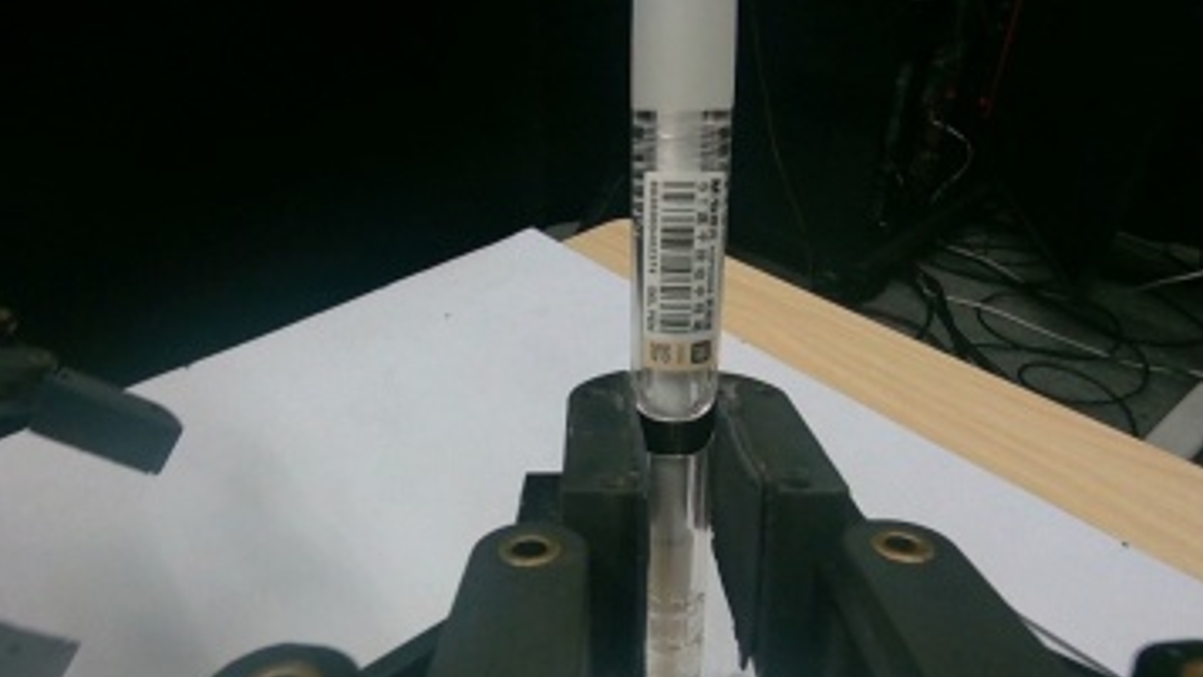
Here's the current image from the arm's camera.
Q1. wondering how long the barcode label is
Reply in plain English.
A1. It's 0.023 m long.

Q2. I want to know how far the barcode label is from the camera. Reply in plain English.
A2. It's 0.080 m away.

